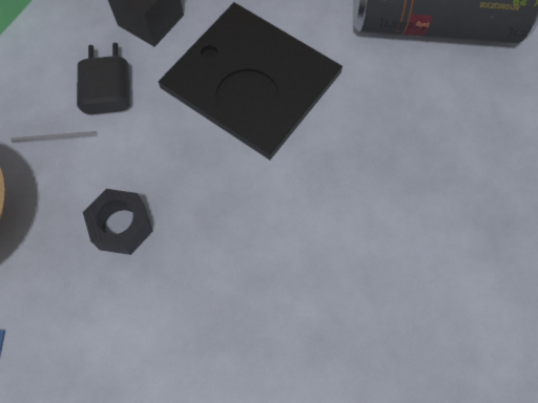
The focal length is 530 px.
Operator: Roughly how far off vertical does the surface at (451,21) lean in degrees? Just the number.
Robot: 16
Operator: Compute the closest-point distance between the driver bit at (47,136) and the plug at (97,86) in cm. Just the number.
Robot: 1.4
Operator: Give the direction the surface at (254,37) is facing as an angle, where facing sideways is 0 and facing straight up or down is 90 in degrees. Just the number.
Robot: 90
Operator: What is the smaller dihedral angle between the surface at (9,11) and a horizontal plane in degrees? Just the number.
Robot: 90
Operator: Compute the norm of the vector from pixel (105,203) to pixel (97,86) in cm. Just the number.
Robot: 9.4
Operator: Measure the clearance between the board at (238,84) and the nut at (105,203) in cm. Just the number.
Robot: 8.1
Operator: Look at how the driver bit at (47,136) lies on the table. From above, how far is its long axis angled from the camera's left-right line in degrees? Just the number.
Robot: 5
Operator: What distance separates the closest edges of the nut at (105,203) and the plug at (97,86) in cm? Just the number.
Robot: 7.1
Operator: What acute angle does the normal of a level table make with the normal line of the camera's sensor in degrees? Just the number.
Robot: 21
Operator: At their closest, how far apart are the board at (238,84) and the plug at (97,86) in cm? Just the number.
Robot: 2.2
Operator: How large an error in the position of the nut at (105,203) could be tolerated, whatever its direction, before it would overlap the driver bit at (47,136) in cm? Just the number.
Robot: 5.4
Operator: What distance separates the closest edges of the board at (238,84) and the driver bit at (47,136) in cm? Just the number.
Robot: 6.0
